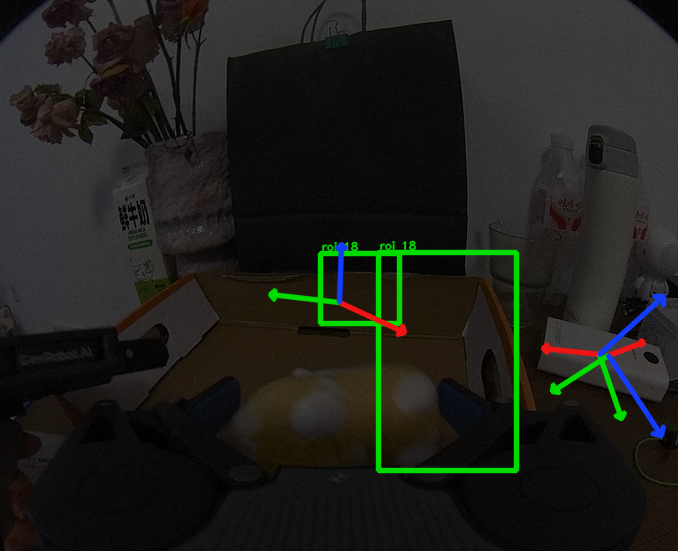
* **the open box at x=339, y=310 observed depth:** 0.337 metres
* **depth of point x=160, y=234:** 0.359 metres
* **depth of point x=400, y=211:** 0.296 metres
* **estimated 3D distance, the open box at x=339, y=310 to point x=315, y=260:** 0.061 metres
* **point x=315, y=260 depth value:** 0.343 metres
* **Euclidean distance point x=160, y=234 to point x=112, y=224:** 0.311 metres
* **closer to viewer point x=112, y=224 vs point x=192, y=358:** point x=192, y=358
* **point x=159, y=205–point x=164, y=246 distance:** 0.055 metres
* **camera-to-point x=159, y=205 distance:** 0.337 metres
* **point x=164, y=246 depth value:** 0.359 metres
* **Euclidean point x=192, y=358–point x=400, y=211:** 0.270 metres
